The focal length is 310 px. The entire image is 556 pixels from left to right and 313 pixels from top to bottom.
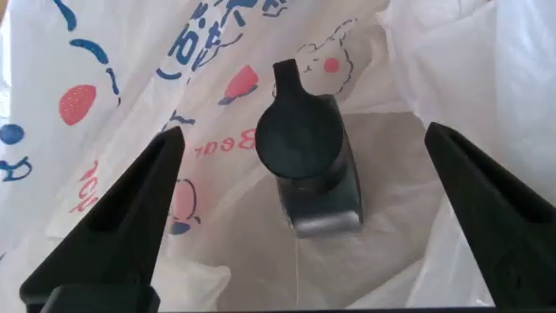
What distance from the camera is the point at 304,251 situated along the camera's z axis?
22.2cm

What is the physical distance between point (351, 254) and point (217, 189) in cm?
10.5

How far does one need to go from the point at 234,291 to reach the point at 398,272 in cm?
11.4

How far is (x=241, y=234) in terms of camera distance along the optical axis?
23.5 cm

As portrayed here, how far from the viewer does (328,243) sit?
0.715 feet

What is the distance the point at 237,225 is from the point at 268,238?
1.01 inches

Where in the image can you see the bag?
[119, 95]

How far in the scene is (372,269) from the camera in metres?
0.203

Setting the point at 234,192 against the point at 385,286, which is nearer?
the point at 385,286

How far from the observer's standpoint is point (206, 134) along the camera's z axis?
207mm

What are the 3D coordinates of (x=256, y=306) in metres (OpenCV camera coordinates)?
(-0.014, 0.102, 0.212)

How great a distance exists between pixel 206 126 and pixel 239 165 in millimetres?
45

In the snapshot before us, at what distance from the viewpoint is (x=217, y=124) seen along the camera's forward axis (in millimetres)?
207

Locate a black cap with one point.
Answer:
(300, 137)

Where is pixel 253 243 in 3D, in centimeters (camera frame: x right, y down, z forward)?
(-1.8, 6.5, 23.2)

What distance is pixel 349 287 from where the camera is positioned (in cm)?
20.3

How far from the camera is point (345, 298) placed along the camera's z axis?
200 millimetres
